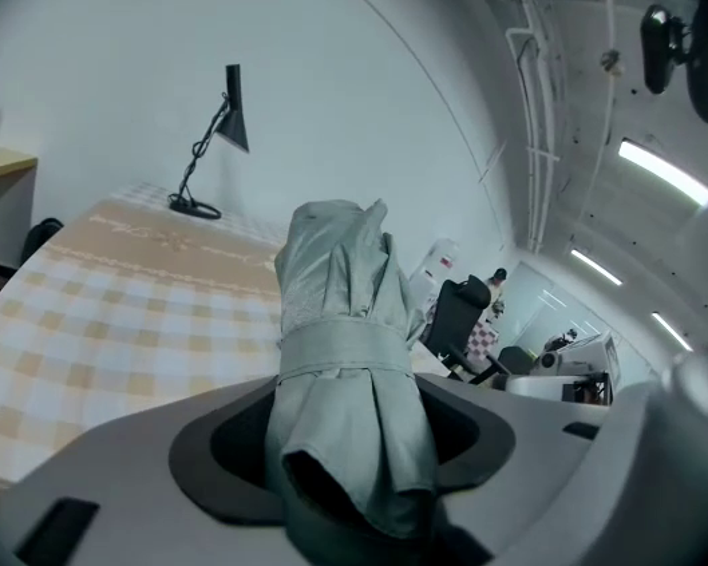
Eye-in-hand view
Which has the larger distance to the camera, the umbrella at (339, 333) or the surface at (481, 205)?
Answer: surface at (481, 205)
how far between the surface at (161, 257) and the umbrella at (339, 333)
I need it in cm. Just the number.
Answer: 46.4
Need the closer of the surface at (489, 329) and the surface at (161, 257) to the camera.
Answer: surface at (161, 257)
At what distance from the camera does the surface at (426, 130) appear in cm? Just the number.
Answer: 123.3
Find the distance between the surface at (273, 337) and the surface at (482, 189). I need it in cm. Just the number.
Answer: 273.4
Would you say the surface at (225, 315) lies more than 50 cm from where the camera is? True or false?
Answer: False.
Where along the depth axis is the surface at (482, 189), counting from the camera in cm? Just the number.
Answer: 209.0
